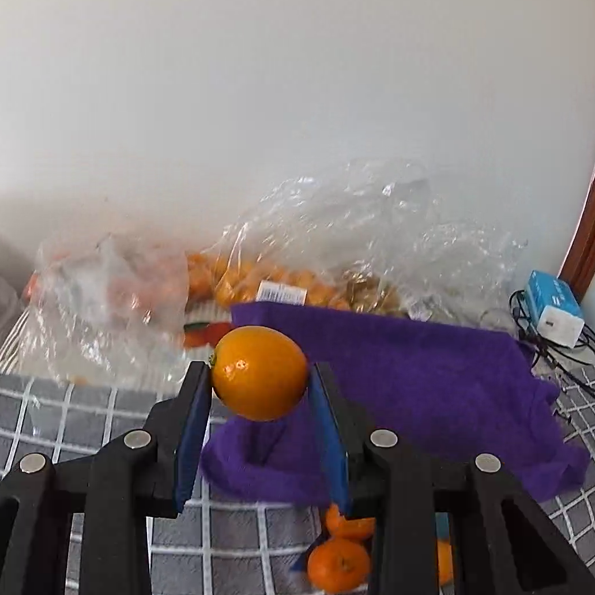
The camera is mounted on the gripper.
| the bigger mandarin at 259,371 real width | 0.031 metres |
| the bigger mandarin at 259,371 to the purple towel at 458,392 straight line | 0.328 metres |
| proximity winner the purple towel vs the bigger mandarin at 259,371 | the bigger mandarin |
